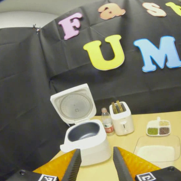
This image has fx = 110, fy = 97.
Query: Measure the width of the white toaster at (121,119) from the image. Report lengths in cm. Just the number.
Result: 13.5
Query: Any idea how far the white toaster at (121,119) is from the white rice cooker at (88,143)? Report lengths in cm. Just the number.
Result: 30.1
Query: For this image, determine the depth of the white rice cooker at (88,143). Report lengths in cm. Just the number.
Result: 48.0
